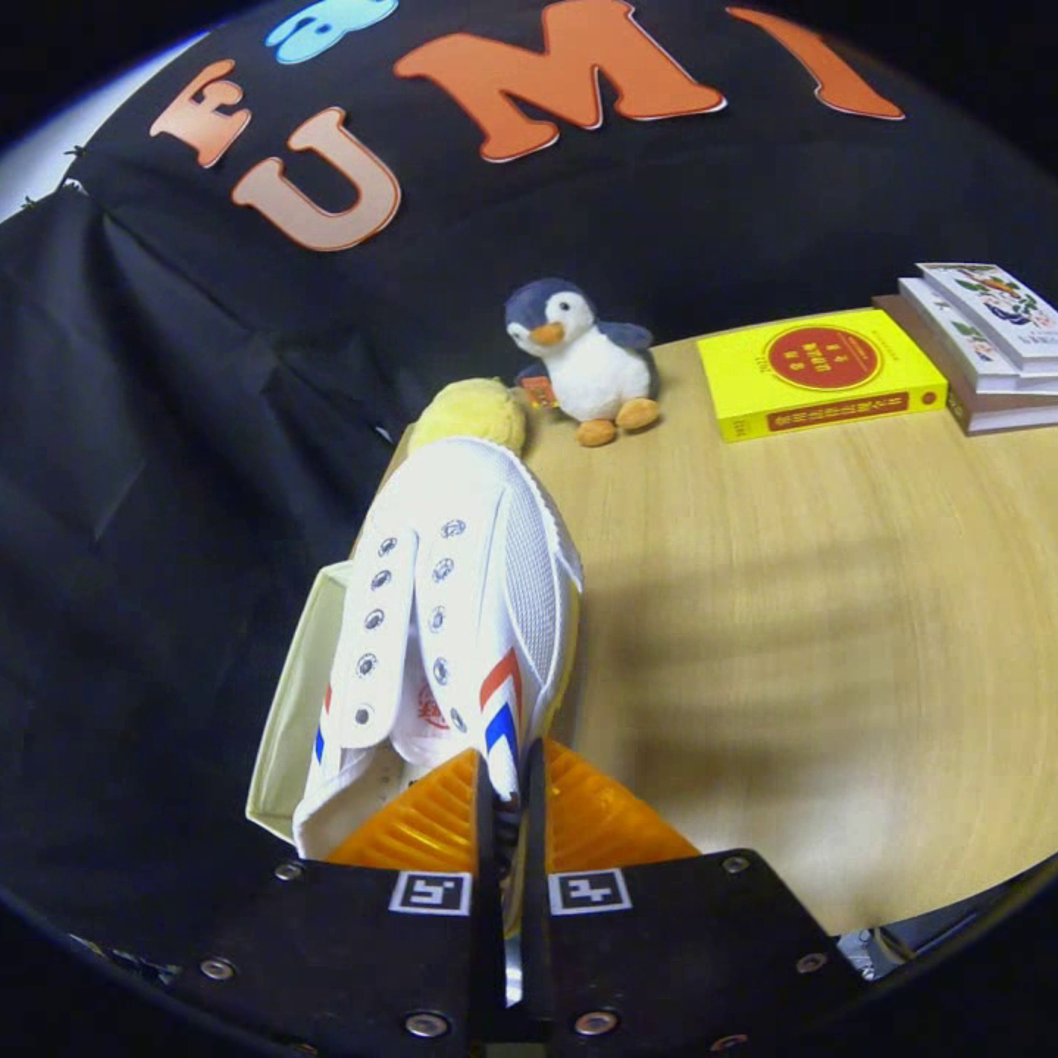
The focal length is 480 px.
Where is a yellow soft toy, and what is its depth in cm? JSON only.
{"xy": [468, 412], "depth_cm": 56.6}
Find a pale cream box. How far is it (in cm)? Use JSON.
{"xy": [296, 706], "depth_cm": 36.7}
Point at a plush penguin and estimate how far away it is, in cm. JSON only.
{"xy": [589, 360], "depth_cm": 49.8}
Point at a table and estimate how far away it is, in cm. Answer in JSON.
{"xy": [876, 617], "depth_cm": 29.1}
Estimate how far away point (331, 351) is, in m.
0.955
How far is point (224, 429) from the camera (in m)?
0.955
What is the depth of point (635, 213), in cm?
48.9
